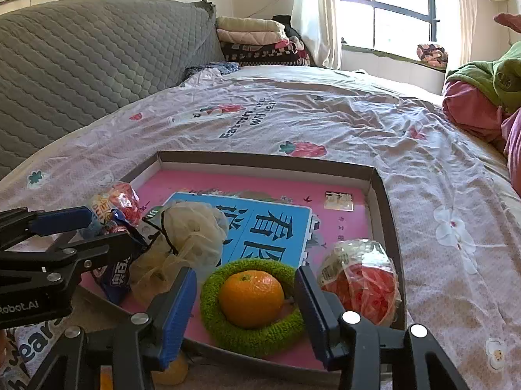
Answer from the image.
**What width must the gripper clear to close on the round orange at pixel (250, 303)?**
About 0.040 metres.

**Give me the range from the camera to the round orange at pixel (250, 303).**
Around 0.132 metres.

